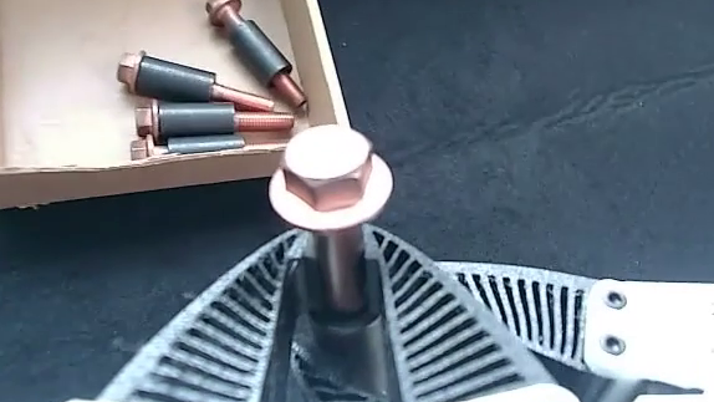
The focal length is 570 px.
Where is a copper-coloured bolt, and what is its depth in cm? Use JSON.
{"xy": [253, 44], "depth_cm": 27.4}
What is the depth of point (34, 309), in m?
0.225
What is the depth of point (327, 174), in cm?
9.7
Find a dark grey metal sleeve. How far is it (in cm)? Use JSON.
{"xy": [180, 118], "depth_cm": 24.4}
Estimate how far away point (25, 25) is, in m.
0.263
